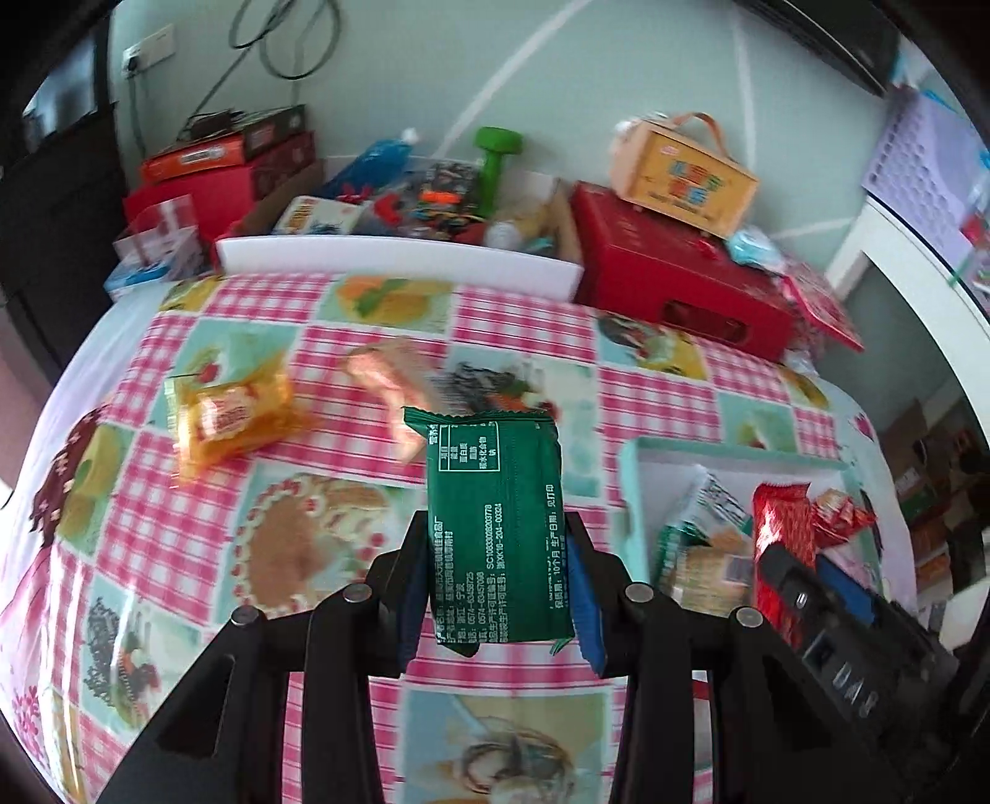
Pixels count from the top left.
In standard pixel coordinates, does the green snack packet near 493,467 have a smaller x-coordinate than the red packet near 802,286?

yes

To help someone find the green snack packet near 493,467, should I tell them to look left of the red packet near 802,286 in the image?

yes

